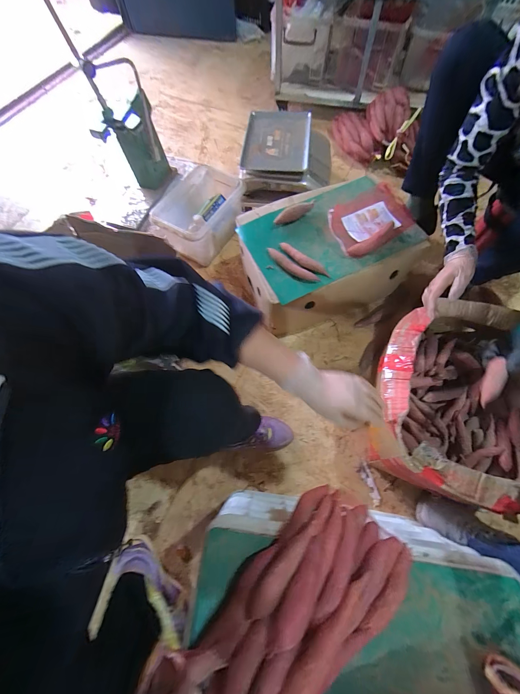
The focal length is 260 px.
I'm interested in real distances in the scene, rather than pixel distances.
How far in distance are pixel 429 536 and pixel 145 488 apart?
2.167 feet

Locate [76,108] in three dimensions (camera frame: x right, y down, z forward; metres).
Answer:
(-0.698, -0.907, 0.973)

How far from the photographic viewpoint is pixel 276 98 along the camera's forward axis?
1.052 m

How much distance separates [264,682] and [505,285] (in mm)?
1118

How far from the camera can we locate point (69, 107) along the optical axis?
38.01 inches

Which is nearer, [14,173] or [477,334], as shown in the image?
[477,334]

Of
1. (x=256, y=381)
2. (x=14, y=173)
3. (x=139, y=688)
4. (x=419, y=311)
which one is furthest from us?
(x=14, y=173)

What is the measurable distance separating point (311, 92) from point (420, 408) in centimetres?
123.7

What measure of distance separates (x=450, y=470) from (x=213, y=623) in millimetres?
486

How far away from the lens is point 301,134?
2.758ft

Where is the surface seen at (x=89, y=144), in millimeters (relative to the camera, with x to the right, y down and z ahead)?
(-663, -788, 995)

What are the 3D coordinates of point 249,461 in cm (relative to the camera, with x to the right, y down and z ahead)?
(-3.0, 31.7, 71.1)

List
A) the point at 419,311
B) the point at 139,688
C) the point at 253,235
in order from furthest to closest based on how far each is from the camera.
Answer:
the point at 253,235 → the point at 419,311 → the point at 139,688

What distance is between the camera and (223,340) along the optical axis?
330mm

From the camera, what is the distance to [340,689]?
1.153ft

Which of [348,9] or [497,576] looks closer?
[497,576]

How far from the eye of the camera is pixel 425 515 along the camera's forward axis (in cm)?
61.0

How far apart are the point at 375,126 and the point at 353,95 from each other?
0.185m

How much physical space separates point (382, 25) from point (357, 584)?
1408 millimetres

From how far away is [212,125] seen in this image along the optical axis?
43.95 inches

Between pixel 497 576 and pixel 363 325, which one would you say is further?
pixel 363 325

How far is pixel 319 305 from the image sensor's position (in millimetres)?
742

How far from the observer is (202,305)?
1.026 feet
